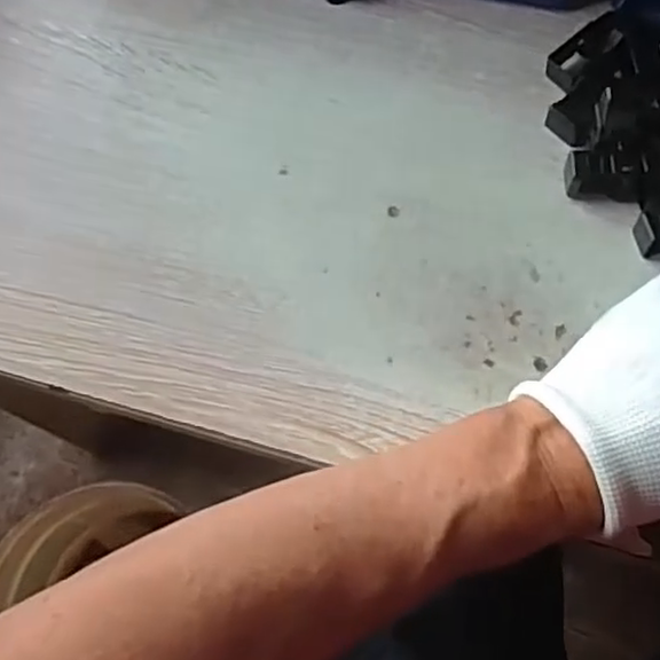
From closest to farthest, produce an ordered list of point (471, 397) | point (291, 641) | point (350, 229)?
point (291, 641)
point (471, 397)
point (350, 229)

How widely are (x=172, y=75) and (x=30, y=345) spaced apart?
17.4 cm

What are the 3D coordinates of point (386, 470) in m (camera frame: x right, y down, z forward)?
(0.023, 0.056, 0.307)

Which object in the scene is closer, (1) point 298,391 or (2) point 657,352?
(2) point 657,352

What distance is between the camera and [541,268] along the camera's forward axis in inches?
15.28

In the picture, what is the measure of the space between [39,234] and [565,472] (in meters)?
0.30

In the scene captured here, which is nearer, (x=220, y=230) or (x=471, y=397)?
(x=471, y=397)

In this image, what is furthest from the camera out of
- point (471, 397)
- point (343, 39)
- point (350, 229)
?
point (343, 39)

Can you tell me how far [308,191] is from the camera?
1.370 ft

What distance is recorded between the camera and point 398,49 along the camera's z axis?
1.456 feet

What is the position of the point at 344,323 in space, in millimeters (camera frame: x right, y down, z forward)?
(8, -4, 389)

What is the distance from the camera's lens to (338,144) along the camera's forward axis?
1.398ft

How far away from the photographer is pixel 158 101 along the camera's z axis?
1.467ft

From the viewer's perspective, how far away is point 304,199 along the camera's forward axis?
0.42 m

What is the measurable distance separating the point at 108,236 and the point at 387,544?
0.23 metres

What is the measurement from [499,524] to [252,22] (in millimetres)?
328

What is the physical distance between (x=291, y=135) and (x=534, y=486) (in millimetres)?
239

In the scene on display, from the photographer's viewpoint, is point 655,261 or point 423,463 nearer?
point 423,463

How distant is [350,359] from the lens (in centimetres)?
38.3

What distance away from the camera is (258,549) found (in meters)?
0.29

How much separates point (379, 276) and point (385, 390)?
6.1cm

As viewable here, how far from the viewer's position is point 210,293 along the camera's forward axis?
15.85 inches

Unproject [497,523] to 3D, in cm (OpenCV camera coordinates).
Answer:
(6.7, 7.6, 29.8)
